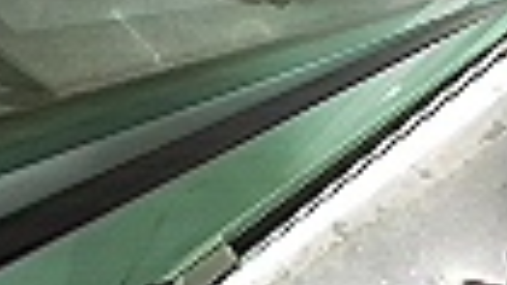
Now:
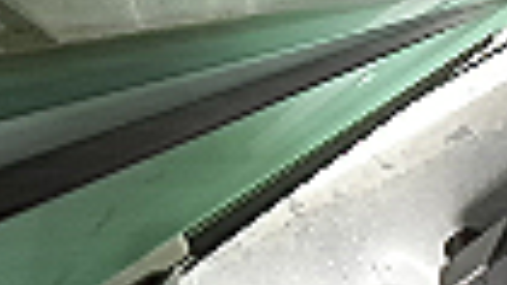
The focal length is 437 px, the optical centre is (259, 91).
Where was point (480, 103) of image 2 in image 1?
out of view
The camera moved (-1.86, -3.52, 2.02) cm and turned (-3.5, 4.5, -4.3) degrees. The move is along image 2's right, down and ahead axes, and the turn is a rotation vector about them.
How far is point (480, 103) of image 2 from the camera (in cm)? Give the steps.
In image 1: out of view, so can't triangulate
Depth ≈ 87.2 cm
